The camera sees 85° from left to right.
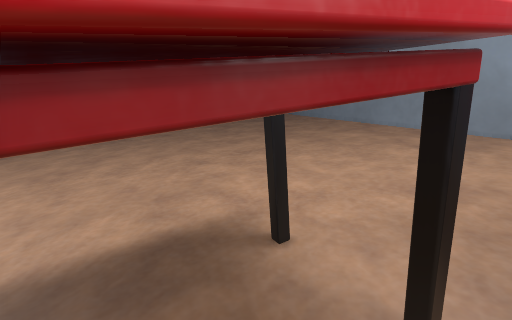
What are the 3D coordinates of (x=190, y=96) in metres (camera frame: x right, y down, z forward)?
(-0.066, -0.064, 0.282)

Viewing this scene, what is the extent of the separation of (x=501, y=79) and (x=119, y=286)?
3.515 m

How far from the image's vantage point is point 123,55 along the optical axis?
0.394 meters

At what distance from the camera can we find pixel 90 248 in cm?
140.7

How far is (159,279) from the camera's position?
1.144 meters

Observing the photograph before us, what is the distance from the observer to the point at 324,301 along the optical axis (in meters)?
0.971

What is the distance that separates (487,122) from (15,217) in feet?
13.469

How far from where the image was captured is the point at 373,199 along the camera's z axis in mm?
1697

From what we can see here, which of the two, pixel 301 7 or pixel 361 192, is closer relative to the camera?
pixel 301 7

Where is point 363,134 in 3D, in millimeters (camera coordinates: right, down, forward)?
(1299, -308, 3401)

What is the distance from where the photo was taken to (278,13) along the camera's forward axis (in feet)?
0.848

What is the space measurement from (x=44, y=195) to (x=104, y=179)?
0.434 meters

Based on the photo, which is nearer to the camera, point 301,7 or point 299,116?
point 301,7

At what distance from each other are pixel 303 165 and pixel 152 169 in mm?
1401

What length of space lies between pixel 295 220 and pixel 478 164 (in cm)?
162.1

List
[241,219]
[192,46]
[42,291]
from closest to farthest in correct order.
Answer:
[192,46] < [42,291] < [241,219]

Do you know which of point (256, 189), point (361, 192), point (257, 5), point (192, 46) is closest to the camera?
point (257, 5)

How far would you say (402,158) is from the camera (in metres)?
2.408

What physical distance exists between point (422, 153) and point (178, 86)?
0.585 m

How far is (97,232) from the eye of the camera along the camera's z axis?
155.9 cm

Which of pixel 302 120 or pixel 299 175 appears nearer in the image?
pixel 299 175

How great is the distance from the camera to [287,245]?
1306 millimetres

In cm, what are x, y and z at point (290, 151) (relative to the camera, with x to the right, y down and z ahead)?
(35.5, -8.8, 289.9)
